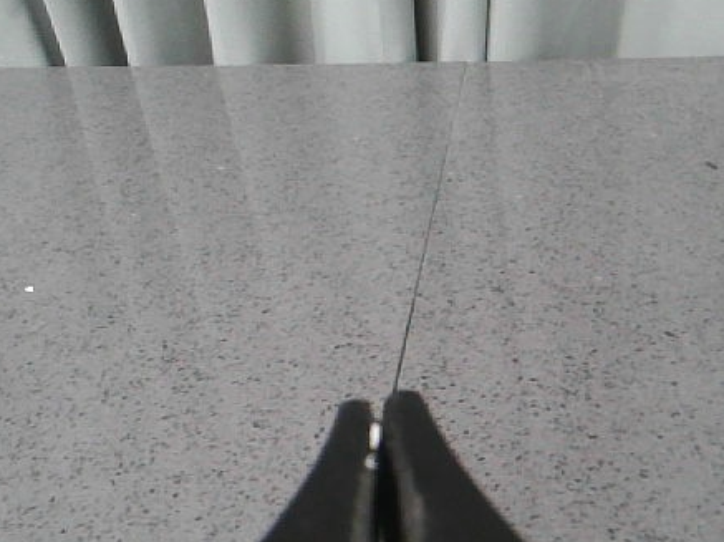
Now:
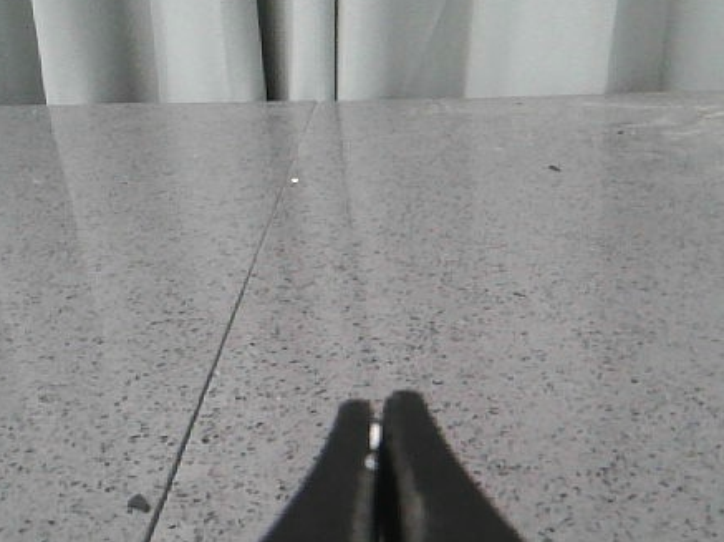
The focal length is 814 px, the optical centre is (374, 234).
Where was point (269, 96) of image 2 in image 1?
[420, 56]
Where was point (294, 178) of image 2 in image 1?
[449, 170]
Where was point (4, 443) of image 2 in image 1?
[230, 468]
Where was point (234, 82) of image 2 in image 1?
[387, 42]
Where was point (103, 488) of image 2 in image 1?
hidden
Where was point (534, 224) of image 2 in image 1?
[686, 241]
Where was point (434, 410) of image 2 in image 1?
[588, 465]
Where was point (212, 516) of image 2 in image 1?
out of view
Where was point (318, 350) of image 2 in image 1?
[482, 388]
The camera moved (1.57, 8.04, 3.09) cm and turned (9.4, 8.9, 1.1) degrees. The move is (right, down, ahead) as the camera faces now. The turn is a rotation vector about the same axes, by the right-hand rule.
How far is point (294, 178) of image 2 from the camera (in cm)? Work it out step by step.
In image 1: (449, 170)
Lens distortion: small
Corrected for the turn = (449, 170) rotated by (-9.4, -8.9, -1.1) degrees = (322, 304)
Shift in y = 304 - 178 = 126 px
Pixels from centre = 304 - 234 = 70 px
Depth = (focal length * move down - pixels from centre * move ahead) / shift = (814 * 8.04 - 70 * 3.09) / 126 = (6544.56 - 216.3) / 126 = 6328.26 / 126 = 50.2 cm
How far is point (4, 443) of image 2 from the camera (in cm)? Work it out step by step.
In image 1: (230, 468)
Lens distortion: small
Corrected for the turn = (230, 468) rotated by (-9.4, -8.9, -1.1) degrees = (87, 640)
Shift in y = 640 - 443 = 197 px
Pixels from centre = 640 - 234 = 406 px
Depth = (focal length * move down - pixels from centre * move ahead) / shift = (814 * 8.04 - 406 * 3.09) / 197 = (6544.56 - 1254.54) / 197 = 5290.02 / 197 = 26.9 cm
